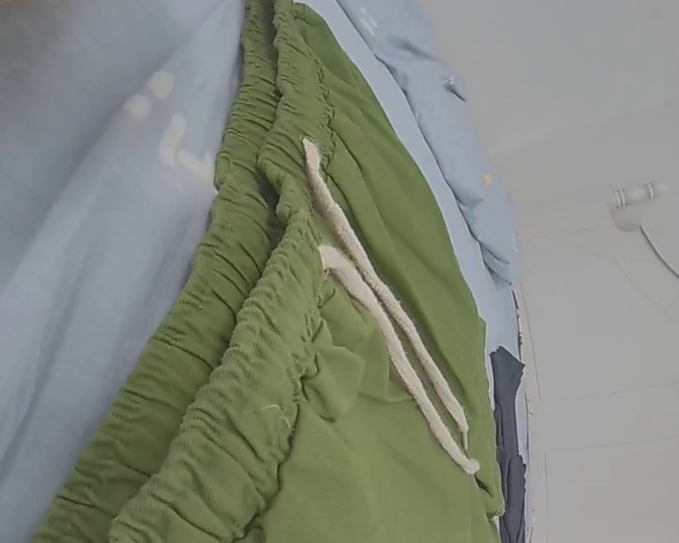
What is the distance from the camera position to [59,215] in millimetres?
93

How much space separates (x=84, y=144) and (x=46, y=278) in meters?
0.044

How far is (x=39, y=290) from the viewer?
0.081m

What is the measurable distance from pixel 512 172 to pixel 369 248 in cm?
167.6

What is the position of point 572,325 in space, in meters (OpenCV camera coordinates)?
(0.646, 0.110, 1.173)

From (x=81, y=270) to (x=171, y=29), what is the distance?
5.08 inches

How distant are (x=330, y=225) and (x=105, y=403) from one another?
0.404 ft

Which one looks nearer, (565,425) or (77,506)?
(77,506)

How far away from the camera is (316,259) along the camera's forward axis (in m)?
0.142

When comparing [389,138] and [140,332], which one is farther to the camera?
[389,138]

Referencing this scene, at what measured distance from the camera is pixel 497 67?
5.390ft

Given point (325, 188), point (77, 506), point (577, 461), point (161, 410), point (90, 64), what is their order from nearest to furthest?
point (77, 506)
point (161, 410)
point (90, 64)
point (325, 188)
point (577, 461)

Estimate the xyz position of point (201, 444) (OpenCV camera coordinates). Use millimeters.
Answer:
(-27, 35, 79)

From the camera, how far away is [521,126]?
1.824 meters

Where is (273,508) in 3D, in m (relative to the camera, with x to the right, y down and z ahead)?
(-0.013, 0.054, 0.087)

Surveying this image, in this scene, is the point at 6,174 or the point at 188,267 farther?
the point at 188,267

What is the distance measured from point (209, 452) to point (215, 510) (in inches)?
0.50

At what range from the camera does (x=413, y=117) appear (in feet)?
2.190

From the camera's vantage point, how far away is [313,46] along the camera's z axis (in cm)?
28.5

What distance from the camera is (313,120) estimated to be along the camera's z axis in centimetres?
19.5

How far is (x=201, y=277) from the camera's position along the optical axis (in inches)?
4.55

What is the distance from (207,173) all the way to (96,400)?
9.5cm

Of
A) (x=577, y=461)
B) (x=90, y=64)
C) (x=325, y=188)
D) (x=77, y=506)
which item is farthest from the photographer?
(x=577, y=461)
